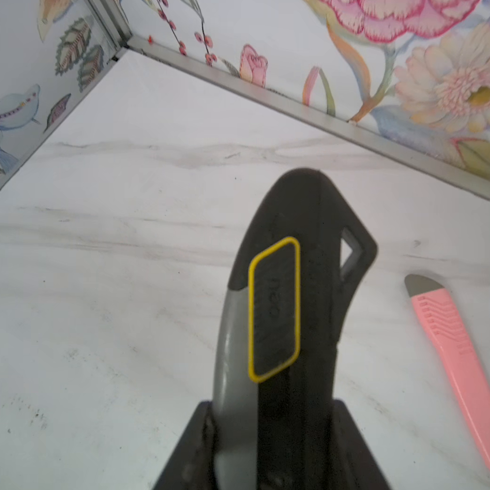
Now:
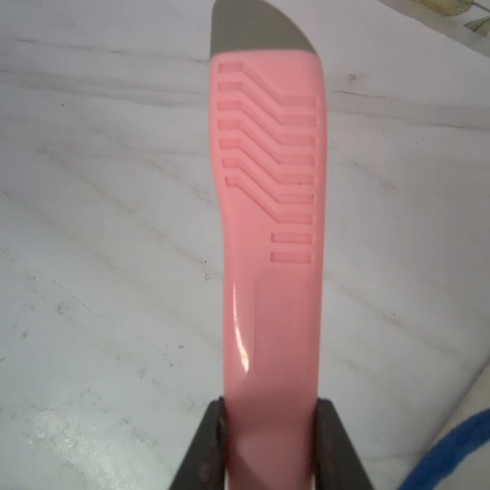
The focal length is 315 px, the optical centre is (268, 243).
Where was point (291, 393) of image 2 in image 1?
moved
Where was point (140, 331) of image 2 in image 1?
hidden
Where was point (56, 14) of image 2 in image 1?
[173, 198]
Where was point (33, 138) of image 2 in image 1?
[156, 301]
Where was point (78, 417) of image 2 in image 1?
out of view
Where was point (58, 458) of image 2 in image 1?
out of view
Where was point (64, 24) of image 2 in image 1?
[179, 205]
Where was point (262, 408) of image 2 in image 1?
moved
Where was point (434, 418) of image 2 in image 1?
out of view
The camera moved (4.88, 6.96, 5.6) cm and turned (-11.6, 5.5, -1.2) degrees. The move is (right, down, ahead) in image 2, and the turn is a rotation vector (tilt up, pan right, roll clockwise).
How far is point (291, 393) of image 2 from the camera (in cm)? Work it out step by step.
Same point in image 1: it moved, so can't triangulate
Depth ≈ 8.1 cm
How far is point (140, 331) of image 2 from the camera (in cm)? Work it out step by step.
Same point in image 1: hidden, so can't triangulate
Depth ≈ 23.5 cm
